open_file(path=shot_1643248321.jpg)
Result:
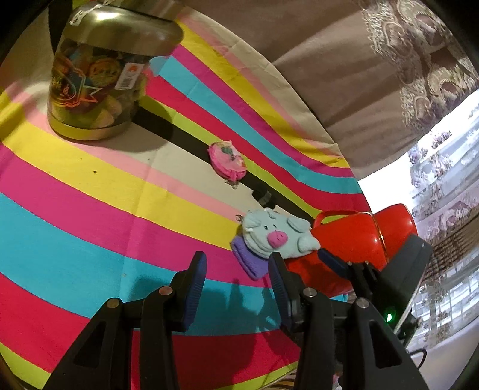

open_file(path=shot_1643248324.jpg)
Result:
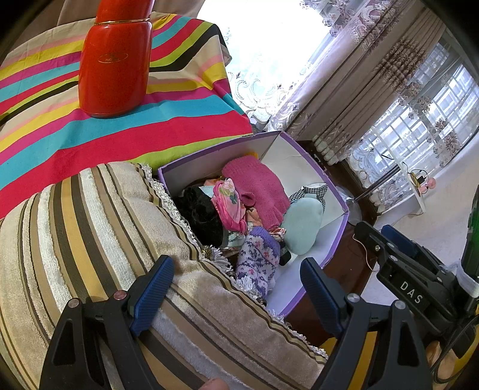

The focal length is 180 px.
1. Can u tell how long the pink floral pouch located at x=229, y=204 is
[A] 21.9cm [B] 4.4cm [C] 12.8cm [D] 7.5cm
D
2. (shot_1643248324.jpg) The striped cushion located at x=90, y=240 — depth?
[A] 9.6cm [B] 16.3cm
A
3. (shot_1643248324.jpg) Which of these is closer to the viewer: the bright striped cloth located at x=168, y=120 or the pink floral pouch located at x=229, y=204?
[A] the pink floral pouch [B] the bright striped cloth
A
